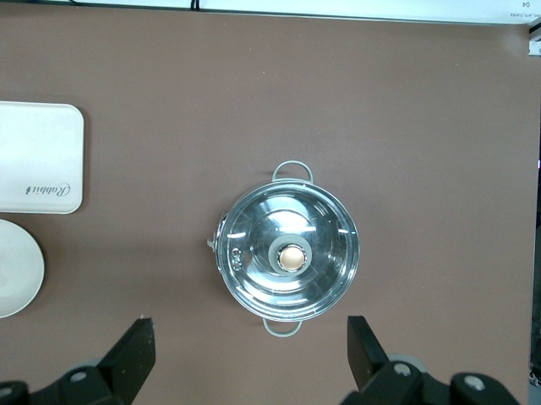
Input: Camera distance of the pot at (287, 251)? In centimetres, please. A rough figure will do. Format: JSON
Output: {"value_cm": 51}
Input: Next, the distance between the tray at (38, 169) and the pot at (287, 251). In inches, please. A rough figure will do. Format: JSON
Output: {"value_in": 21}
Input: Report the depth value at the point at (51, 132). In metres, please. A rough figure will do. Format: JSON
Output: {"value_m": 0.65}
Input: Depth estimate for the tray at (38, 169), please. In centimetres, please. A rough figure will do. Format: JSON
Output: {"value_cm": 65}
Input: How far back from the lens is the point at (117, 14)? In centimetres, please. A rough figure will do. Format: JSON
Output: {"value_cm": 65}
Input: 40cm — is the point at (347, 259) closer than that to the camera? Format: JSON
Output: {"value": false}
